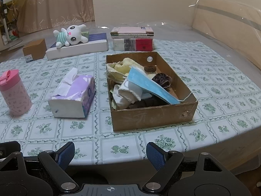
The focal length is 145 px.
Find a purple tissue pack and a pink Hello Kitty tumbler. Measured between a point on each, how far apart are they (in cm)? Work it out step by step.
Purple tissue pack: pixel (74, 97), depth ≈ 34.5 cm
Pink Hello Kitty tumbler: pixel (13, 93), depth ≈ 37.3 cm
Gap across the image ≈ 21.4 cm
Depth gap = 37.3 − 34.5 = 2.8 cm
Total distance = √(gap across the image² + depth gap²) = √(21.4² + 2.8²) = 21.6 cm
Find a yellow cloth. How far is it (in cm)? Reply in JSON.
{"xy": [122, 68], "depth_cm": 43.4}
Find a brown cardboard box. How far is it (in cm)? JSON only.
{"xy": [149, 116], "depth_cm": 31.6}
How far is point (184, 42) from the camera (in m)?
0.873
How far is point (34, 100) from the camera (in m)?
0.475
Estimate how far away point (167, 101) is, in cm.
33.8
